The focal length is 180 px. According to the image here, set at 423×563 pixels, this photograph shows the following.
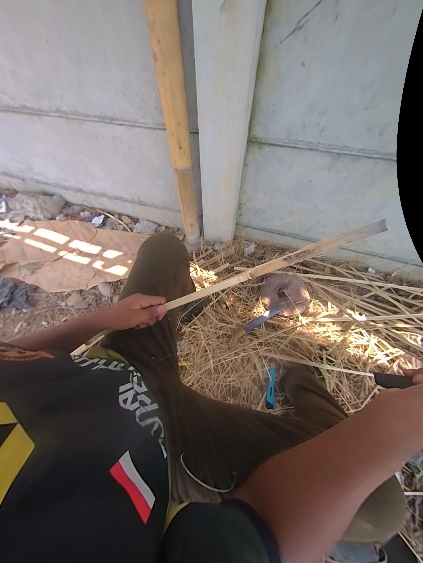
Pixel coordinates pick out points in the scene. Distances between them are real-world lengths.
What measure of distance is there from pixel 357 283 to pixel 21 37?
1.716m

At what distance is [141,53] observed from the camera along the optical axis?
60.8 centimetres

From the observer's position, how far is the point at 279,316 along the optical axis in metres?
0.784

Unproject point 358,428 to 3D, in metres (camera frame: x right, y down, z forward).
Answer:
(0.188, 0.189, 0.228)

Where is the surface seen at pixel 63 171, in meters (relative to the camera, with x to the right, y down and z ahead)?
(-0.956, -0.709, 1.150)

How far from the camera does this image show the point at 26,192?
4.138ft

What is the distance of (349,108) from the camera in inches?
21.36

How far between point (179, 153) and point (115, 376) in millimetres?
795

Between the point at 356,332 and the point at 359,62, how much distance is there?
85.7 centimetres

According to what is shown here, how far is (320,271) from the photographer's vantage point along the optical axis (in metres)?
0.942

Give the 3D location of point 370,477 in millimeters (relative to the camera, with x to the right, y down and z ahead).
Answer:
(176, 218, 198)

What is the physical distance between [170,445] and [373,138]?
980mm

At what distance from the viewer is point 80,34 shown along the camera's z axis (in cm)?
61.6

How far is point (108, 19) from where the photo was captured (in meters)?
0.564

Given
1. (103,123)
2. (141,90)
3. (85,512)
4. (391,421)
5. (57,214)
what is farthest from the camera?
(57,214)

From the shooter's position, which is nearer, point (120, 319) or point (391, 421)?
point (391, 421)

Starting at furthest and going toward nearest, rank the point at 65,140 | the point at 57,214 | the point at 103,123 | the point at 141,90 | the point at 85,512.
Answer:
the point at 57,214 > the point at 65,140 > the point at 103,123 > the point at 141,90 > the point at 85,512

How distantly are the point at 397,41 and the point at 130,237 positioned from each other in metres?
1.272

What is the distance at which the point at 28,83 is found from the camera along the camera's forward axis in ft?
2.579

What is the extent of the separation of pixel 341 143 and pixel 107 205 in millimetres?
1356

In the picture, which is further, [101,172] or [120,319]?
[101,172]

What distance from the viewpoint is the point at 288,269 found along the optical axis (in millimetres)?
959

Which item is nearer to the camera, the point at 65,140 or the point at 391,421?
the point at 391,421
